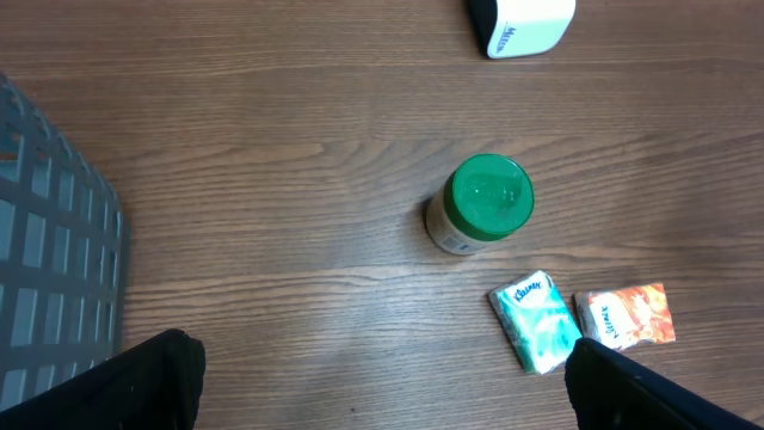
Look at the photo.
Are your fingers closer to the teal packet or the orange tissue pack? Between the teal packet and the orange tissue pack, my fingertips are closest to the teal packet.
